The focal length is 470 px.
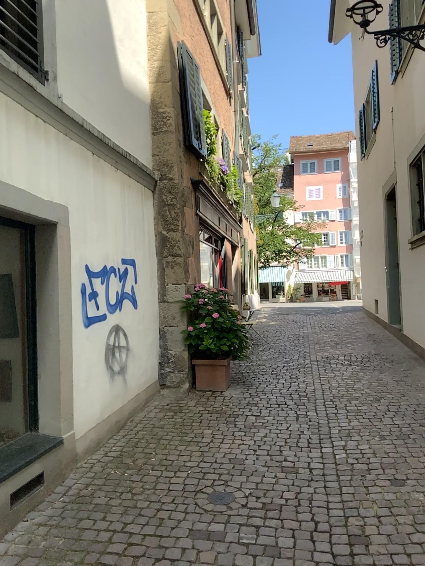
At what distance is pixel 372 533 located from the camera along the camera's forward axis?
8.81 feet

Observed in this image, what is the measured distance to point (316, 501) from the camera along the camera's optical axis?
3.08 meters

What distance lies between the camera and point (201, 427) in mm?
4562

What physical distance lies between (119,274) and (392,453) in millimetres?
2913

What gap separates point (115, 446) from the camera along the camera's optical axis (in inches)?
160

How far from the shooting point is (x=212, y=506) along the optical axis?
3041 mm

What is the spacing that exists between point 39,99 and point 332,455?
11.4 feet

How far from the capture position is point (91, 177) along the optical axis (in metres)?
4.14

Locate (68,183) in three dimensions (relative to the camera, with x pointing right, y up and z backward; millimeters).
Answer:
(-1138, 770, -3707)

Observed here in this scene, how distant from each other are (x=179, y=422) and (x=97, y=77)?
3.44 m

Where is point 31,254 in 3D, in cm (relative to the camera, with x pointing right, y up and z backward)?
(-140, 21, -361)

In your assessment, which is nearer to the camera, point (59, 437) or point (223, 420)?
point (59, 437)

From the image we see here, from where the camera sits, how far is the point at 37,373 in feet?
11.7

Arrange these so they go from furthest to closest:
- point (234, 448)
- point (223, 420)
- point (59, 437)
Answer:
point (223, 420) > point (234, 448) > point (59, 437)

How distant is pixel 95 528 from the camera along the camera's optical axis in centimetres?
281

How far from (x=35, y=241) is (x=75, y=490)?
6.01ft

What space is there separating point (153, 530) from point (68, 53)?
360 cm

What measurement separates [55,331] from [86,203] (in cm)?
116

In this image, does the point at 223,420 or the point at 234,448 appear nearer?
the point at 234,448

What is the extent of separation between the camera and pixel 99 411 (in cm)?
412

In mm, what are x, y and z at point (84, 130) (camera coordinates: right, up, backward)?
(-1107, 1293, -4035)

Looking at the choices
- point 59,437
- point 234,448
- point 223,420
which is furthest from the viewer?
point 223,420

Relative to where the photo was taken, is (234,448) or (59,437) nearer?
(59,437)
